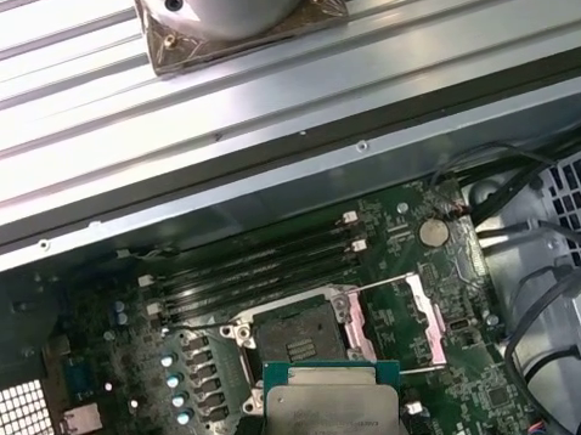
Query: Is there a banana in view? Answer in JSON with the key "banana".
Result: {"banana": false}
Query: depth of the spot seen at (396,321)
Reply in plain English.
Result: Looks like 33.4 centimetres.
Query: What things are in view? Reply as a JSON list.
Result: ["circuit board", "processor", "processor socket", "memory slots", "coin cell battery", "black cables", "ridged metal surface"]
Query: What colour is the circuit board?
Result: The circuit board is green.
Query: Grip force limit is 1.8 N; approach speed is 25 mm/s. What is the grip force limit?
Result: 1.8 N
